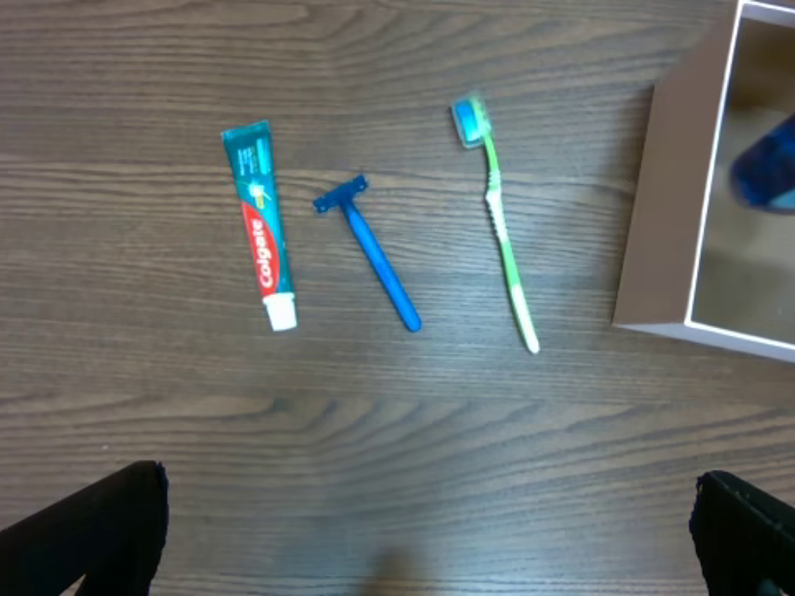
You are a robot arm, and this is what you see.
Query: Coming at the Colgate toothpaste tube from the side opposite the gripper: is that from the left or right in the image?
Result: left
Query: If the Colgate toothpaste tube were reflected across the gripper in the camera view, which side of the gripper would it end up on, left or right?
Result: right
